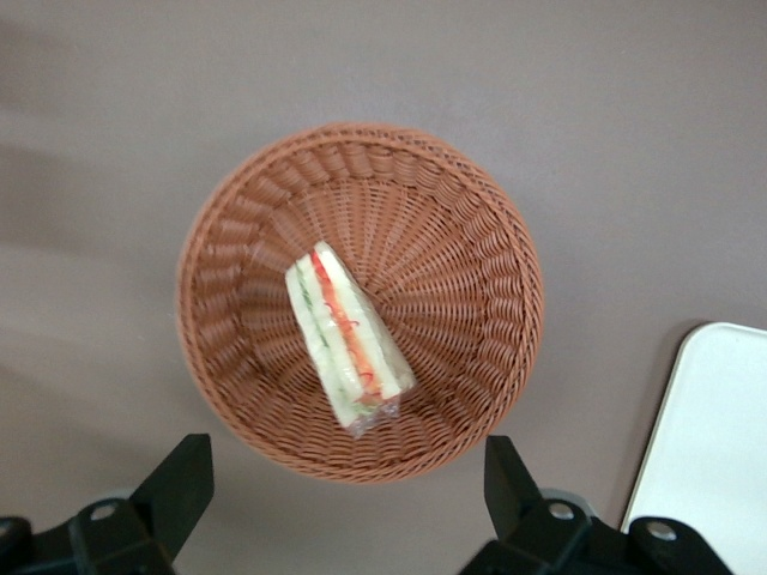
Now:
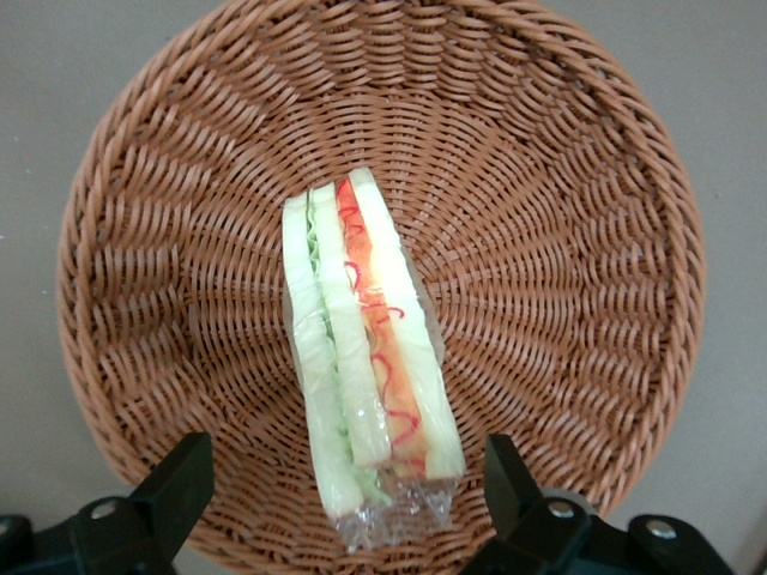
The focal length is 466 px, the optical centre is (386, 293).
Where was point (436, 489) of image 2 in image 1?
[388, 402]
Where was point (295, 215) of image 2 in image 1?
[292, 279]
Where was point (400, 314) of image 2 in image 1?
[357, 324]
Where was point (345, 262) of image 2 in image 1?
[324, 303]
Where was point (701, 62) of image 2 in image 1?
[518, 93]
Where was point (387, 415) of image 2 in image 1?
[359, 376]
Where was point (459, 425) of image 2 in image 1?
[430, 367]
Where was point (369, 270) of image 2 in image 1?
[336, 304]
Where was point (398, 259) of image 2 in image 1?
[350, 293]
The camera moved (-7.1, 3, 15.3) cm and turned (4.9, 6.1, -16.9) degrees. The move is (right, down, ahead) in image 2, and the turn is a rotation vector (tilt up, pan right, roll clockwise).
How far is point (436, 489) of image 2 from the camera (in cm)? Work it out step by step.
Match in image 1: (388, 402)
Lens distortion: small
With the camera's turn undone = (388, 402) rotated by (-4.9, -6.1, 16.9) degrees = (299, 434)
Shift in x = 299 - 436 = -137 px
Pixels from centre = 299 - 386 = -87 px
Depth = (focal length * move right - pixels from centre * move ahead) / shift = (466 * (-7.1) - (-87) * 15.3) / (-137) = (-3308.6 - (-1331.1)) / (-137) = -1977.5 / (-137) = 14.4 cm
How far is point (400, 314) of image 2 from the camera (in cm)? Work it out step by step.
Match in image 1: (357, 324)
Lens distortion: small
With the camera's turn undone = (357, 324) rotated by (-4.9, -6.1, 16.9) degrees = (293, 347)
Shift in x = 293 - 400 = -107 px
Pixels from centre = 293 - 386 = -93 px
Depth = (focal length * move right - pixels from centre * move ahead) / shift = (466 * (-7.1) - (-93) * 15.3) / (-107) = (-3308.6 - (-1422.9)) / (-107) = -1885.7 / (-107) = 17.6 cm
